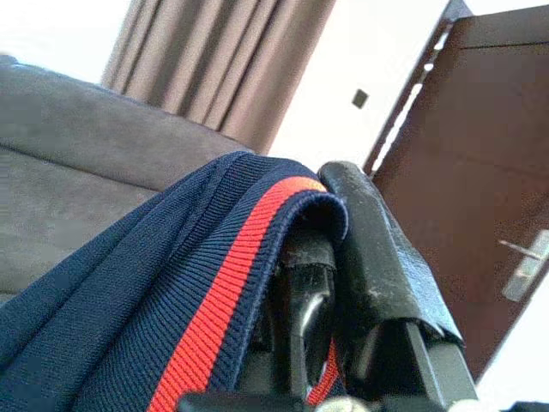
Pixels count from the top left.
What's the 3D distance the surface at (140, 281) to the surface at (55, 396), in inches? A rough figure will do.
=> Roughly 1 in
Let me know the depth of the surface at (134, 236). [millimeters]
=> Roughly 92 mm
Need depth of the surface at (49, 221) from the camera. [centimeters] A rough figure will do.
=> Roughly 75 cm
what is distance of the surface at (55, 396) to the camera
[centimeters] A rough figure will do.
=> Roughly 7 cm
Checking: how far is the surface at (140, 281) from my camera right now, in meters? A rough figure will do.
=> Roughly 0.08 m
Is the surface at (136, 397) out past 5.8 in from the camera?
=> Nope
